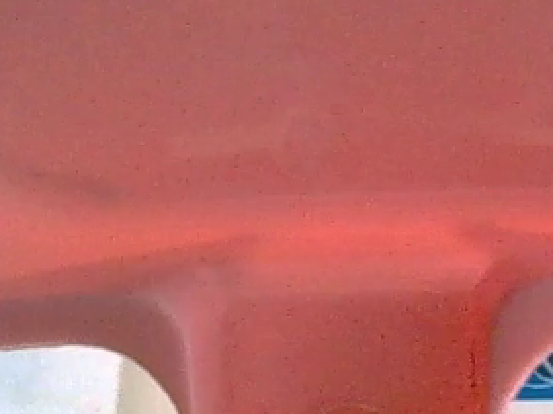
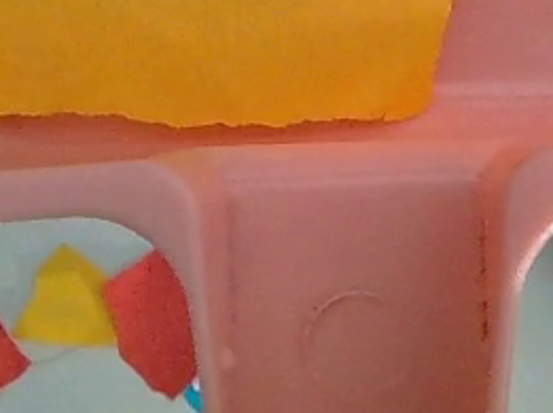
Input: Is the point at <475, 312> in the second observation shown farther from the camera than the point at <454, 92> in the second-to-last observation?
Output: No
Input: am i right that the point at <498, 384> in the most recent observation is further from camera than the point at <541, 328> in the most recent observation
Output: No
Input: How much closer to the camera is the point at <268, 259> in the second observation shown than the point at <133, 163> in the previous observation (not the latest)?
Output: 2.7 centimeters
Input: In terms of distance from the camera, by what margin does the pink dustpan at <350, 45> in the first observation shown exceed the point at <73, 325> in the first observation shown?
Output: 3.0 centimeters
